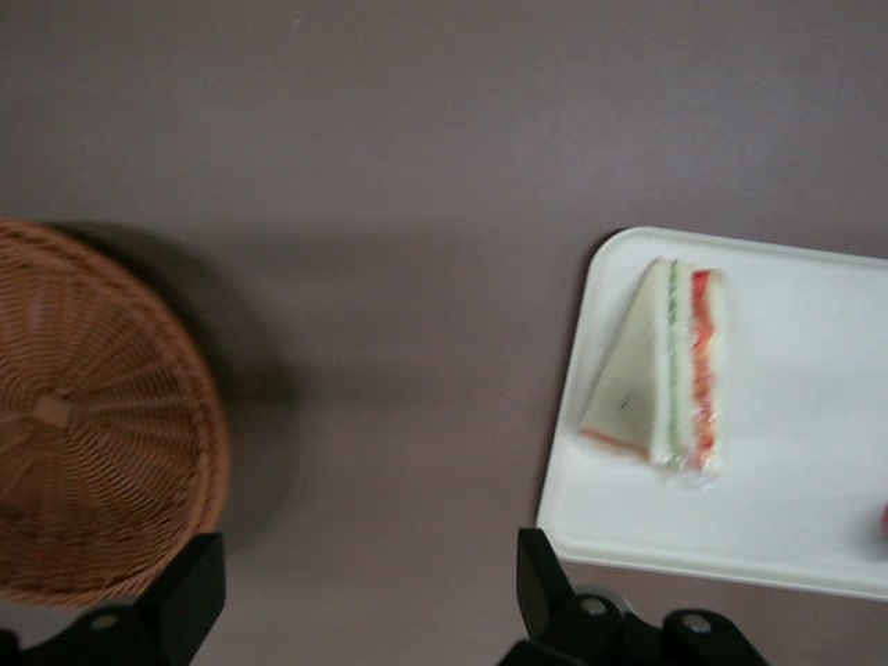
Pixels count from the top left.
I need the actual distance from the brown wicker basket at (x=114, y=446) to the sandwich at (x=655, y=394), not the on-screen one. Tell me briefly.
Approximately 40.0 cm.

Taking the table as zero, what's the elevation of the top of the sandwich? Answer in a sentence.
Its top is 2.9 cm up.

